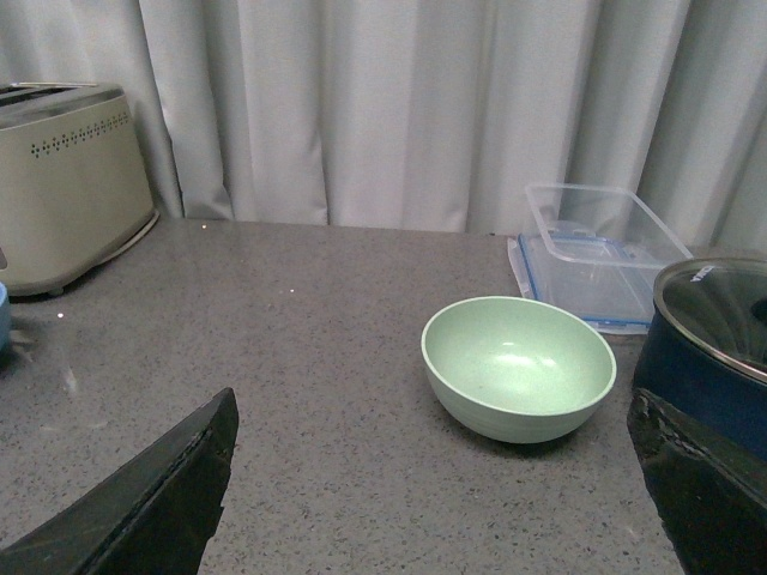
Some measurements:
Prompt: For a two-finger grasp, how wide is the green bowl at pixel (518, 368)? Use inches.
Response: ~5.0in

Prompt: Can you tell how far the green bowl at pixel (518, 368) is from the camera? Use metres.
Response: ~0.397m

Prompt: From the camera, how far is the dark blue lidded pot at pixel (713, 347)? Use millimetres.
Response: ~289mm

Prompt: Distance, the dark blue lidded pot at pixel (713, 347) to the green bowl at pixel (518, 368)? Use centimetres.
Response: ~14.4cm

